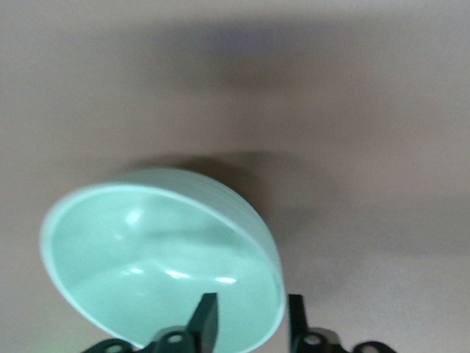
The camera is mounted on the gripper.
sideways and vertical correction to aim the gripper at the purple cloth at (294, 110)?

This image doesn't seem to have a purple cloth in it.

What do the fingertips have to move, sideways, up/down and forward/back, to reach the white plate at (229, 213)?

The camera can't see the white plate from here.

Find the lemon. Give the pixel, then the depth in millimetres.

I'd need a view that shows the lemon, and this one doesn't.

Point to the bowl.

(154, 260)

